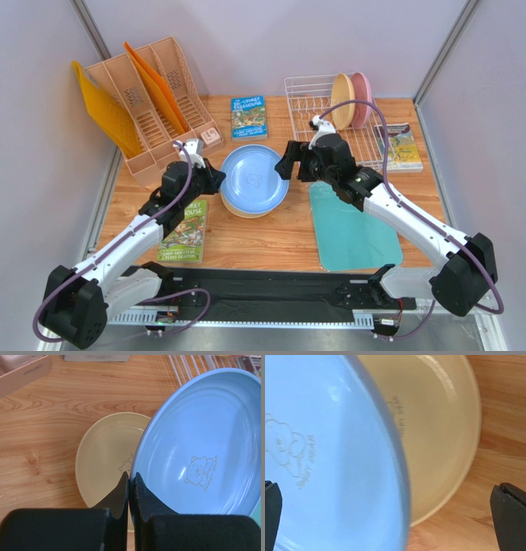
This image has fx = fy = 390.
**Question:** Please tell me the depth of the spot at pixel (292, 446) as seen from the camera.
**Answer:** 23.8 cm

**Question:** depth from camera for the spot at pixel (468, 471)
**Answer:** 33.8 cm

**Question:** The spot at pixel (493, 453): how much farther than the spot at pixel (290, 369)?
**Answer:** 11.8 cm

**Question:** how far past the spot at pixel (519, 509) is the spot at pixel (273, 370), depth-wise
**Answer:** 10.2 cm

